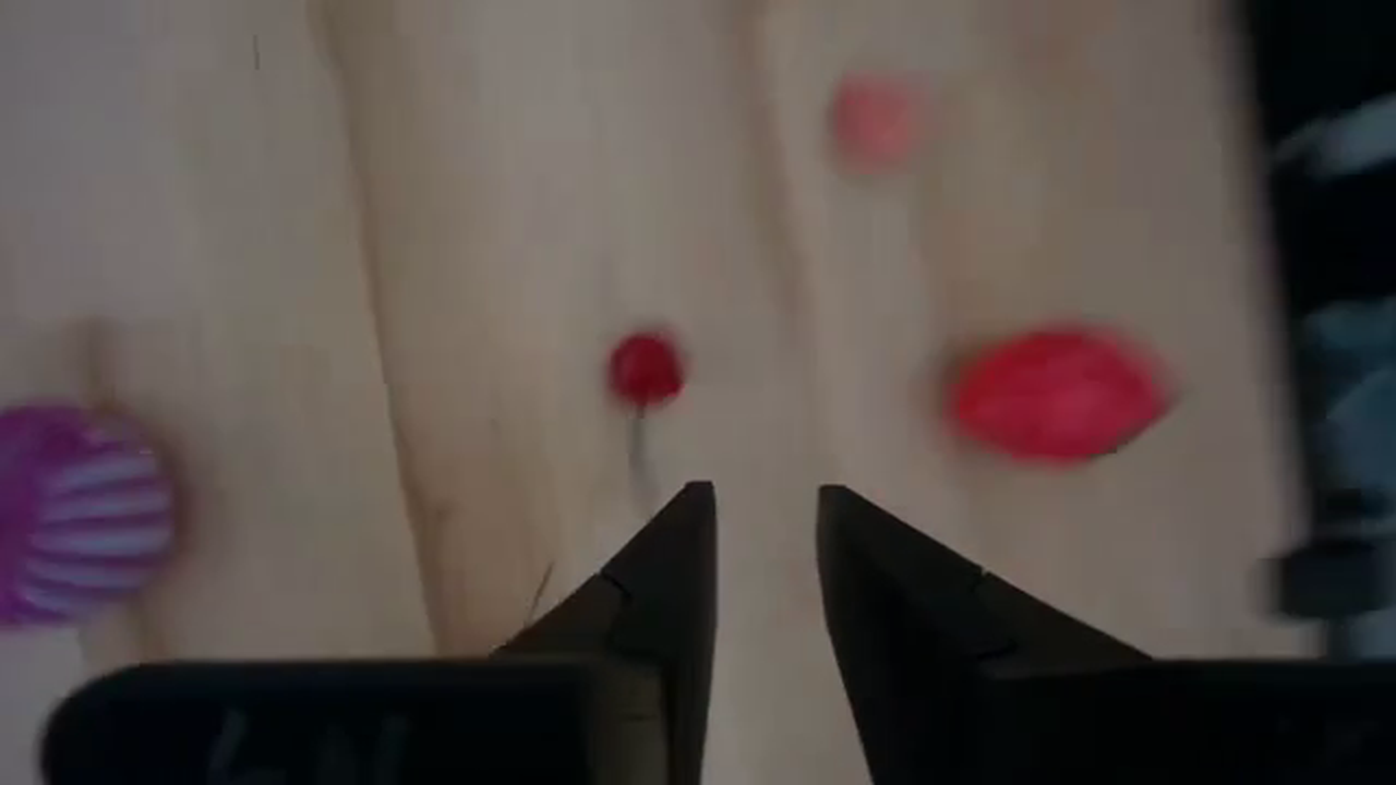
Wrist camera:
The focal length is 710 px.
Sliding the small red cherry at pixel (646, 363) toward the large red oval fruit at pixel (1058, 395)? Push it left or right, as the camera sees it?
right
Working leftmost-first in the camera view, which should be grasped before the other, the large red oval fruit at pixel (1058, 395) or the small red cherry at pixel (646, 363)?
the small red cherry
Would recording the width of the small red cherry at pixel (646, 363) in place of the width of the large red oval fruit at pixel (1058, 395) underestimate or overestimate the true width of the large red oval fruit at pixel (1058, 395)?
underestimate
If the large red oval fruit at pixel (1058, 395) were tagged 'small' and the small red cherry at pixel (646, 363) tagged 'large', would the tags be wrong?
yes
